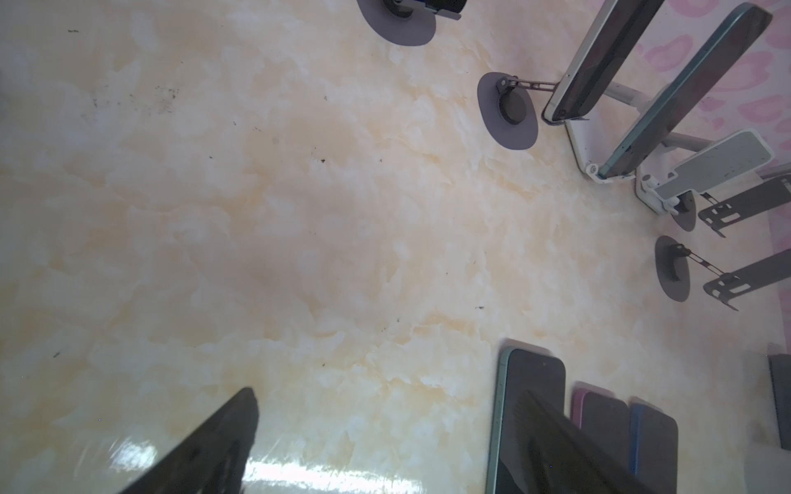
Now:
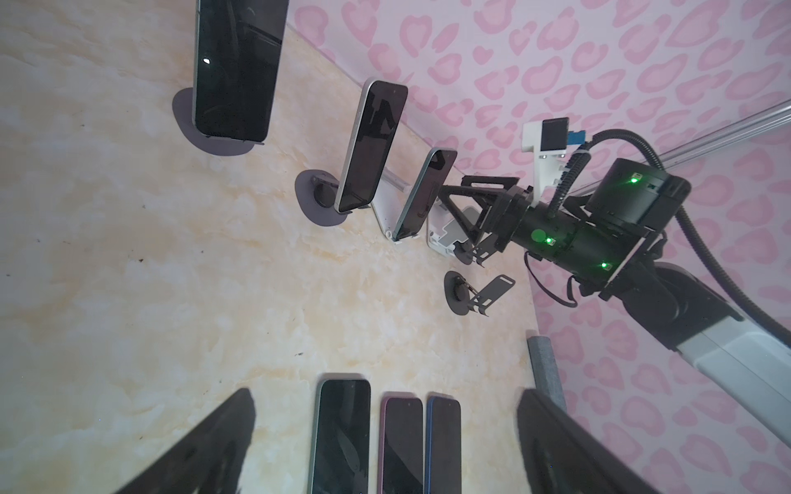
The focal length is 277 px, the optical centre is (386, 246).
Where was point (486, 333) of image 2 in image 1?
[710, 334]
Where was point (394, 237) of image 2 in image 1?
[602, 174]
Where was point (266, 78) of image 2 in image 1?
out of view
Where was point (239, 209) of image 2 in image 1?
[418, 114]
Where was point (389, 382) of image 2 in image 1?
[581, 370]
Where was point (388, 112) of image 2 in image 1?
out of view
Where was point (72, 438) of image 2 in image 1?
[264, 348]
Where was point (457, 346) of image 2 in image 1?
[670, 342]
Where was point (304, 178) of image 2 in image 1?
[488, 83]
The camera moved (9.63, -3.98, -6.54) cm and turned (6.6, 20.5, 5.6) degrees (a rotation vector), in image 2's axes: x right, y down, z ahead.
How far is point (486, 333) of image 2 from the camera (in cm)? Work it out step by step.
Same point in image 1: (710, 334)
Lens distortion: small
Without the rotation = (710, 334) rotated by (-6.6, -20.5, -5.6) degrees = (551, 321)
Parallax in x = 551 - 486 = 65 px
Pixels from centre = 551 - 386 = 165 px
Depth = (focal length * move right - pixels from centre * move ahead) / parallax = (277 * 9.63 - 165 * (-6.54)) / 65 = (2667.51 - (-1079.1)) / 65 = 3746.61 / 65 = 57.6 cm
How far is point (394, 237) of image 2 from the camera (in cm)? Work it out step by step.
Same point in image 1: (602, 174)
Lens distortion: small
Without the rotation = (602, 174) rotated by (-6.6, -20.5, -5.6) degrees = (466, 204)
Parallax in x = 466 - 394 = 72 px
Pixels from centre = 466 - 386 = 80 px
Depth = (focal length * move right - pixels from centre * move ahead) / parallax = (277 * 9.63 - 80 * (-6.54)) / 72 = (2667.51 - (-523.2)) / 72 = 3190.71 / 72 = 44.3 cm
